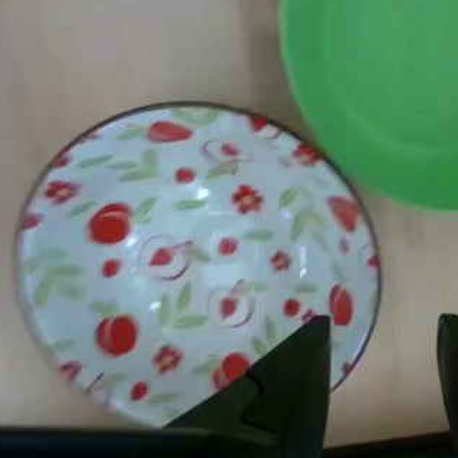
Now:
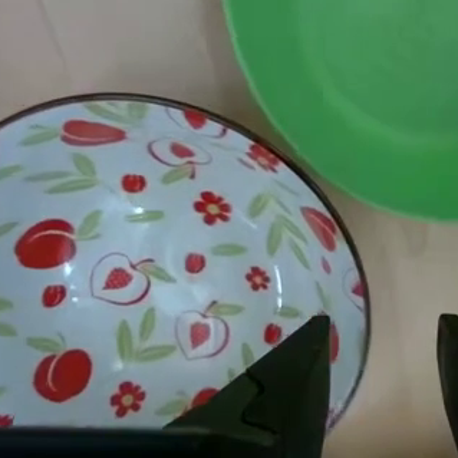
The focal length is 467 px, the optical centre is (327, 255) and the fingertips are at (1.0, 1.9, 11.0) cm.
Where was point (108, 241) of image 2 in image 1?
[158, 224]
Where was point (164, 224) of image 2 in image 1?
[204, 212]
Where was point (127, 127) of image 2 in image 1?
[195, 128]
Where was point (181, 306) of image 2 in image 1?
[214, 282]
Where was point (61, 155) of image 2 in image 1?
[138, 149]
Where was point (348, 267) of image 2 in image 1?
[364, 244]
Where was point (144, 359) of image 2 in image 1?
[181, 326]
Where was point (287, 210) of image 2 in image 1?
[313, 200]
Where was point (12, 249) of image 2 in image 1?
[86, 225]
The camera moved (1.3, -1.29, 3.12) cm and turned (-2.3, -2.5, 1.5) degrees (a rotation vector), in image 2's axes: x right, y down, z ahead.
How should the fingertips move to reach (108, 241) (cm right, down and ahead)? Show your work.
In image 1: (158, 224)
Lens distortion: small
With the camera's turn undone = (158, 224) rotated by (2.3, 2.5, -1.5) degrees = (179, 210)
Disparity in x = 179 - 108 = 71 px
Pixels from centre = 179 - 327 = -148 px
Depth = (focal length * move right - pixels from centre * move ahead) / disparity = (467 * 1.3 - (-148) * 3.12) / 71 = (607.1 - (-461.76)) / 71 = 1068.86 / 71 = 15.1 cm
Right of the camera = (x - centre x) * depth / focal length = (108 - 327) * 15.1 / 467 = -7.1 cm
Down from the camera = (y - centre y) * depth / focal length = (241 - 255) * 15.1 / 467 = -0.5 cm
From the fingertips = (right, down, depth) - fingertips = (-7.1, -0.5, 15.1) - (1.0, 1.9, 11.0) = (-8.1, -2.4, 4.1) cm
Between the fingers? no
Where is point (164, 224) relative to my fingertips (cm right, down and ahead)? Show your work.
In image 1: (204, 212)
Lens distortion: small
With the camera's turn undone = (204, 212) rotated by (2.3, 2.5, -1.5) degrees = (224, 197)
Disparity in x = 224 - 164 = 60 px
Pixels from centre = 224 - 327 = -103 px
Depth = (focal length * move right - pixels from centre * move ahead) / disparity = (467 * 1.3 - (-103) * 3.12) / 60 = (607.1 - (-321.36)) / 60 = 928.46 / 60 = 15.5 cm
Right of the camera = (x - centre x) * depth / focal length = (164 - 327) * 15.5 / 467 = -5.4 cm
Down from the camera = (y - centre y) * depth / focal length = (224 - 255) * 15.5 / 467 = -1.0 cm
From the fingertips = (right, down, depth) - fingertips = (-5.4, -1.0, 15.5) - (1.0, 1.9, 11.0) = (-6.4, -2.9, 4.5) cm
Between the fingers? no
